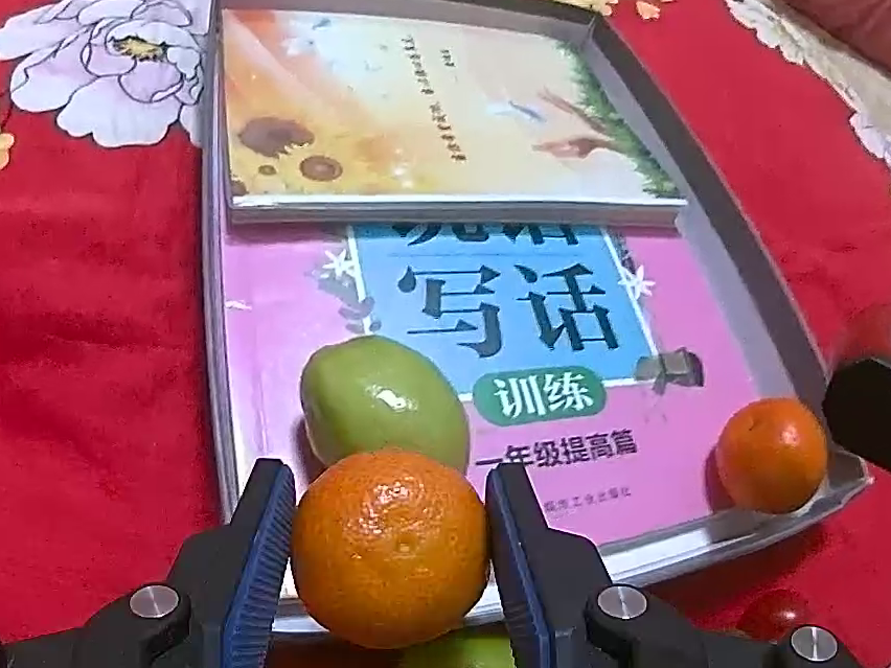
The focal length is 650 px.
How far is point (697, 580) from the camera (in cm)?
19.1
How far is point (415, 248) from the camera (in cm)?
23.8
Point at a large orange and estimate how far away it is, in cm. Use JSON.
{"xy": [388, 529], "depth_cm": 10.4}
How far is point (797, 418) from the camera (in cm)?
18.9
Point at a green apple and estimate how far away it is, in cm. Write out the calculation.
Location: (370, 392)
Opposite edges: (301, 396), (462, 406)
Span in pixels = sqrt((462 - 301)^2 + (406 - 396)^2) = 161 px
Actual span ≈ 4.2 cm
Distance from the camera = focal length * actual span / span in pixels = 650 * 4.2 / 161 = 17.0 cm
